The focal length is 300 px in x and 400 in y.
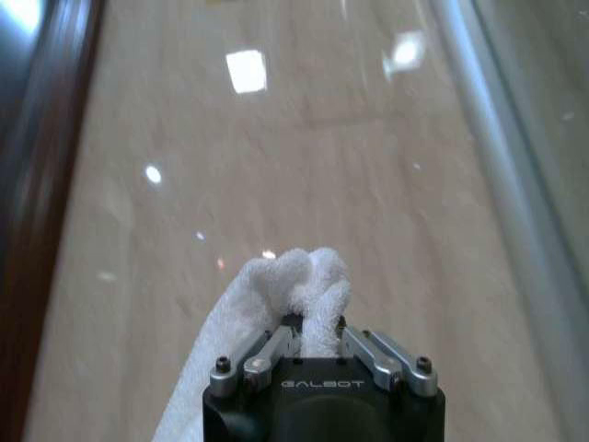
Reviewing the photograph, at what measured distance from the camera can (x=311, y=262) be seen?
0.202 metres

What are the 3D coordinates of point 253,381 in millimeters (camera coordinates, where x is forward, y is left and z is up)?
(126, 19, -50)

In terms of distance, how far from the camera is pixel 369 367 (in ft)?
0.466

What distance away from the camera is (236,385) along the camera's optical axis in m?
0.127

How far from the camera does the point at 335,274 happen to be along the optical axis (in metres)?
0.197

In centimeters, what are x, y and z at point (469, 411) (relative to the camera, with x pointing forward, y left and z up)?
(31.0, -18.1, -14.6)

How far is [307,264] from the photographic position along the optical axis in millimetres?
200

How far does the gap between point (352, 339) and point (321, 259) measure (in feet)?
0.169

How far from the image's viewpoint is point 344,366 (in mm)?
144

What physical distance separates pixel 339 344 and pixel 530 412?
27.2 cm

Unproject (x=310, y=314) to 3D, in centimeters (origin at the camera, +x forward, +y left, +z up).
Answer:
(18.6, -0.8, -4.2)

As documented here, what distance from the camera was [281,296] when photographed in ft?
0.645

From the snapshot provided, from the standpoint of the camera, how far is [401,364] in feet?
0.454

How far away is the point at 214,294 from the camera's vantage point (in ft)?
1.147
